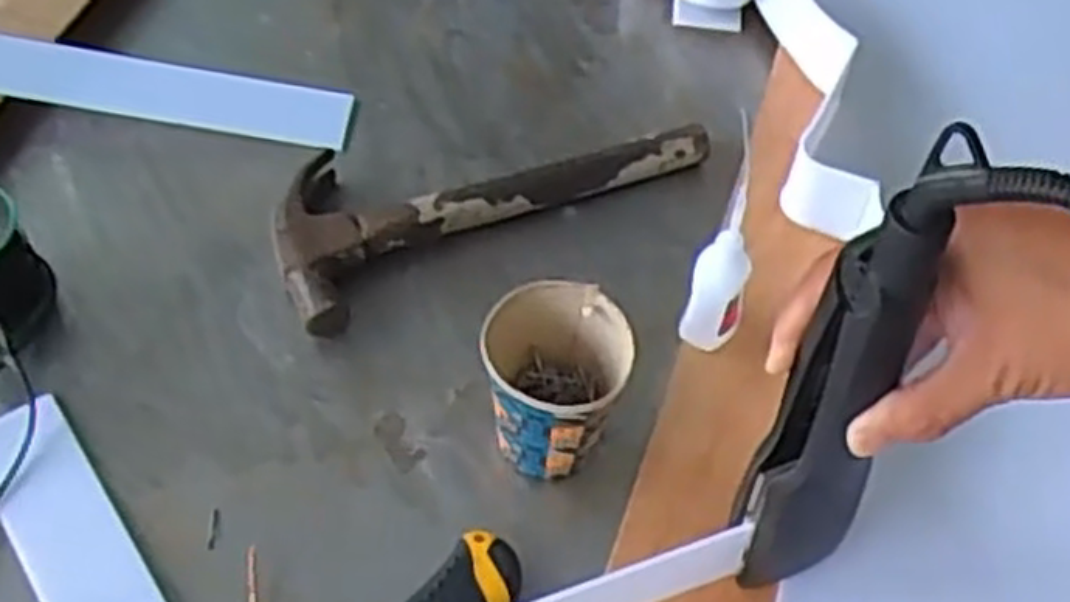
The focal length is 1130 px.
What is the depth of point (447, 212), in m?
0.725
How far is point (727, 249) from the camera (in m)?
0.599
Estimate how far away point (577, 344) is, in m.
0.570
